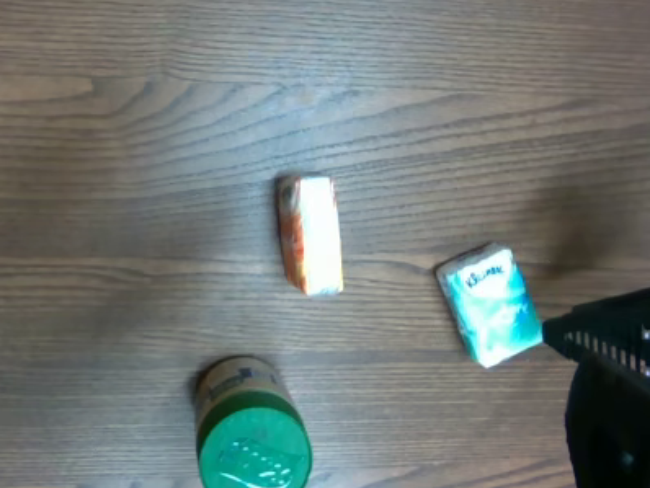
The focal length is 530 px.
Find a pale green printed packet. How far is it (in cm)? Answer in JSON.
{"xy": [482, 279], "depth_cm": 37.1}
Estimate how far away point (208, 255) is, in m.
0.37
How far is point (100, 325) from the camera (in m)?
0.37
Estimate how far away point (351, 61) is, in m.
0.38
